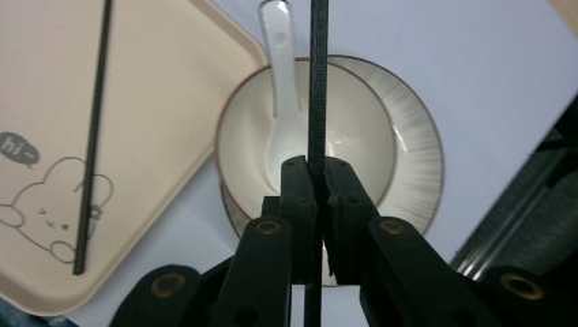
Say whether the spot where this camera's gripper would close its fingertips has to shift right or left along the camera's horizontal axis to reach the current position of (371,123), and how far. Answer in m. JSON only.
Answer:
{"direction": "right", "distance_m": 0.048}

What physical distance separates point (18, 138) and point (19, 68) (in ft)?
0.171

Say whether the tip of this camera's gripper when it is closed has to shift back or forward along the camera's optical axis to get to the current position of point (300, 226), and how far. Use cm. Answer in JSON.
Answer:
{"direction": "back", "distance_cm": 3.5}

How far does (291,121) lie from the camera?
0.204 metres

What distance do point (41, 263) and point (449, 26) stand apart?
40.1cm

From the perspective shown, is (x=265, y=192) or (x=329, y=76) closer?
(x=329, y=76)

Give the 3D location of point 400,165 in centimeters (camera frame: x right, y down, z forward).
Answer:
(9.8, 0.2, 26.0)

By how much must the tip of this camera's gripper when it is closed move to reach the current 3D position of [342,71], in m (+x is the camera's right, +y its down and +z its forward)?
(0.025, -0.064, 0.073)

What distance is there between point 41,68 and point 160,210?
0.139m

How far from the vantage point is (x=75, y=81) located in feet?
0.745

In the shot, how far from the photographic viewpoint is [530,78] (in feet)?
0.954

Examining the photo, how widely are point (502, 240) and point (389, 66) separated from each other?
3.756ft

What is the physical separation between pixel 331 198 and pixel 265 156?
13.8cm

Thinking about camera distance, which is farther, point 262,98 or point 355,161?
point 355,161

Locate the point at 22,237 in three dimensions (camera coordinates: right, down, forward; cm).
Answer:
(-20.2, 5.7, 22.3)

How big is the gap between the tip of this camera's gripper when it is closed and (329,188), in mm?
26

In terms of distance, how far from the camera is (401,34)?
0.269m

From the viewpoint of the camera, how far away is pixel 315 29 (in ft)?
0.270

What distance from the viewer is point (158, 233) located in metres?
0.240

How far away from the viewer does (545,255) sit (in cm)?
111.8

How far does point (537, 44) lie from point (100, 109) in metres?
0.405

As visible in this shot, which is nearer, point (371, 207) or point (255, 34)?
point (371, 207)

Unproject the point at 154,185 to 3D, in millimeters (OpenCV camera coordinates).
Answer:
(-107, 18, 237)

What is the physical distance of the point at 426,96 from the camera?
27.4 centimetres

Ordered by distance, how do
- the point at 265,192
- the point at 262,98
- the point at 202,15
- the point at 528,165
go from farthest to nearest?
1. the point at 528,165
2. the point at 202,15
3. the point at 265,192
4. the point at 262,98

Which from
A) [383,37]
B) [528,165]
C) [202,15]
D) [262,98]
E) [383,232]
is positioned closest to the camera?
[383,232]

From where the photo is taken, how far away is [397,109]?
9.87 inches
